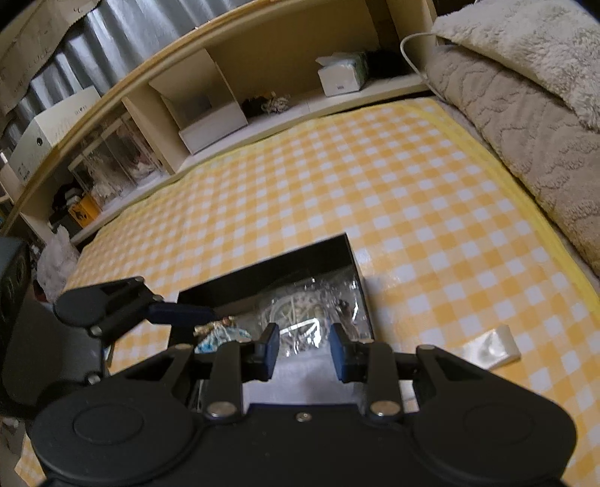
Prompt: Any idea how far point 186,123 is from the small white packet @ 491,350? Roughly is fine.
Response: 83 centimetres

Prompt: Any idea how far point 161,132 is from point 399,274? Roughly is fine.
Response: 65 centimetres

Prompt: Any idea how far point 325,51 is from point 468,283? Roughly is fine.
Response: 74 centimetres

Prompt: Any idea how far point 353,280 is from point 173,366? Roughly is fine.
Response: 21 centimetres

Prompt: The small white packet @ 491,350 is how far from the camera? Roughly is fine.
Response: 19 centimetres

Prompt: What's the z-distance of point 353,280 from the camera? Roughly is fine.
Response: 26 centimetres

